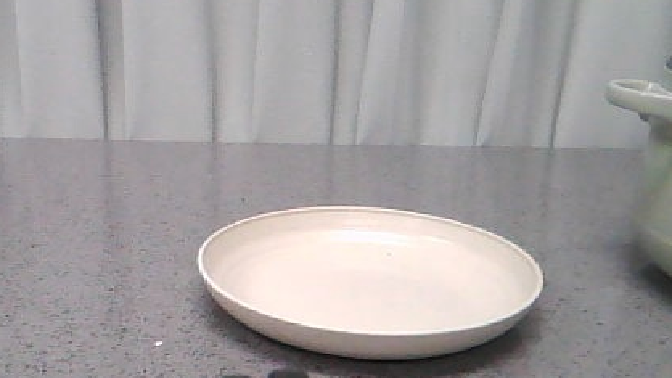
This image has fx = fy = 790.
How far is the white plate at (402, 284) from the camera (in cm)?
43.8
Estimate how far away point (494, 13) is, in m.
0.834
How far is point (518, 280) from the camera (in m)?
0.455
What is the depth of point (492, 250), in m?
0.493
